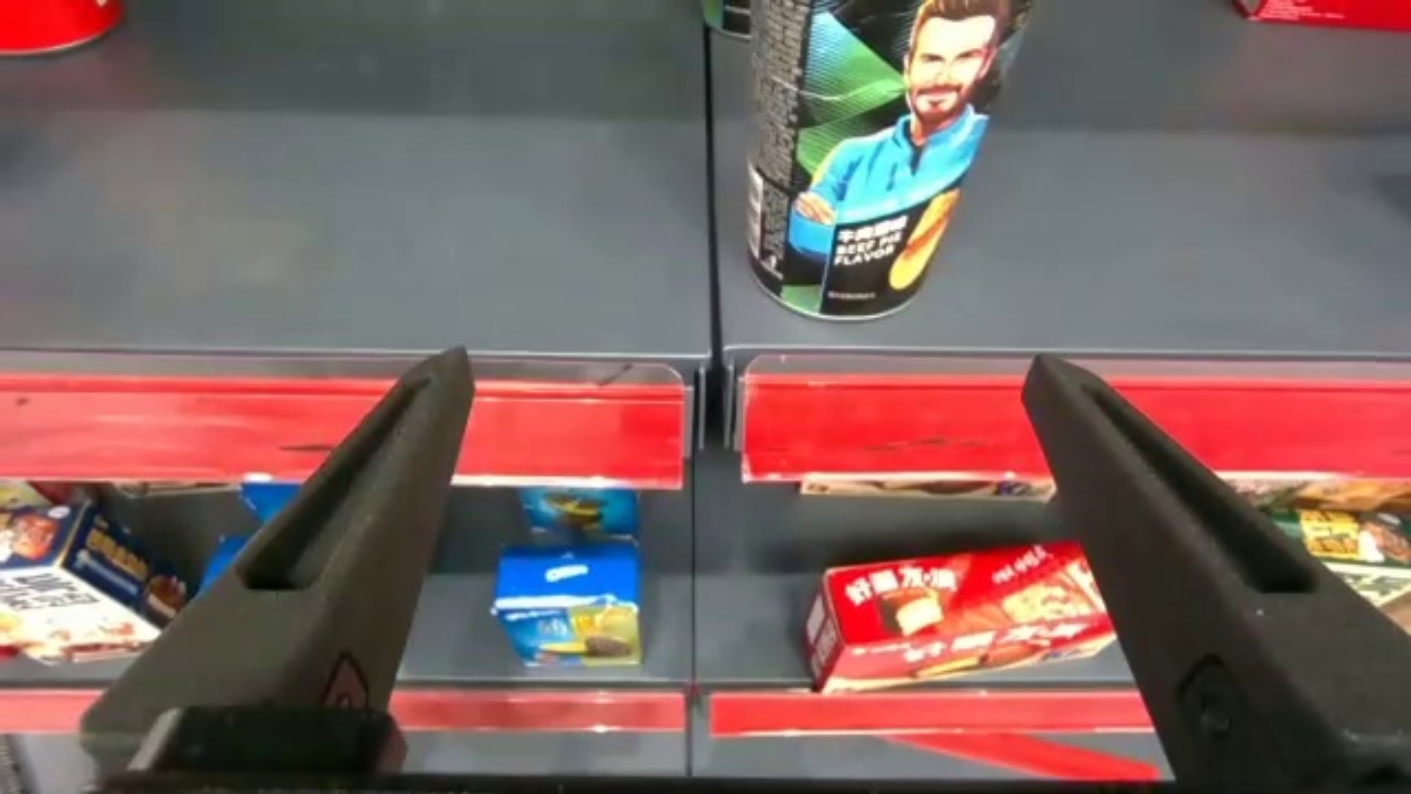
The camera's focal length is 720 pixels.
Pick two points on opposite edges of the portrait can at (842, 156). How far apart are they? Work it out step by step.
Physical span ≈ 6.5 cm
Endpoints: (751, 153), (971, 161)
Span in the image = √((971 - 751)² + (161 - 153)²) = 220 px
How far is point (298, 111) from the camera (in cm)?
32.0
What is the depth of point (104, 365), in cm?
24.0
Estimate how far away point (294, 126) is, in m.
0.31
